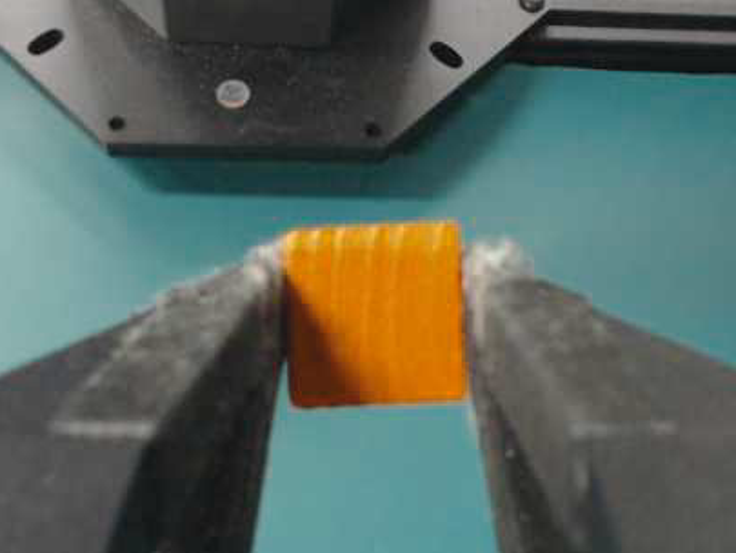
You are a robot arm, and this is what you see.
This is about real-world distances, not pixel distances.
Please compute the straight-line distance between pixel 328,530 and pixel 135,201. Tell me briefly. approx 120 mm
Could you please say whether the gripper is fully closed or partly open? The gripper is partly open, with a gap between its two fingers.
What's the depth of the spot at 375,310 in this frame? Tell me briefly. The depth is 142 mm.
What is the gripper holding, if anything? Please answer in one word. Block
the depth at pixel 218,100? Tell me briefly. It's roughly 365 mm from the lens.
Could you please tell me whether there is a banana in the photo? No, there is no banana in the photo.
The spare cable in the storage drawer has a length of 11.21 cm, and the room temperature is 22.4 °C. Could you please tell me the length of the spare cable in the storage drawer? The spare cable in the storage drawer is 11.21 cm long.
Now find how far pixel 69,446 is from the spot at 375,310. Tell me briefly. Roughly 60 mm in a straight line.
